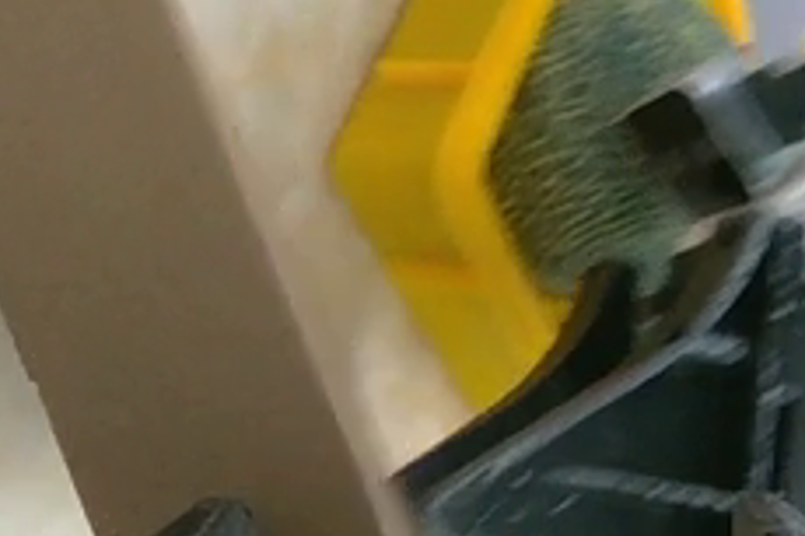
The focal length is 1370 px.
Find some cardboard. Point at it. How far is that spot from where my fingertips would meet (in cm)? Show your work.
Where the fingertips would meet: pixel (488, 529), depth ≈ 14.9 cm
Cardboard: pixel (162, 341), depth ≈ 16.5 cm
Ahead = object depth − fingertip depth = 16.5 − 14.9 = 1.6 cm
Right of the fingertips ≈ -3.9 cm
Down from the fingertips ≈ -2.0 cm
Distance = √(ahead² + right² + down²) = √(1.6² + (-3.9)² + (-2.0)²) = 4.7 cm
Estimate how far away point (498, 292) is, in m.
0.456
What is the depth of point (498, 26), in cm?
44.3
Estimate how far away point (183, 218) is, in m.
0.165
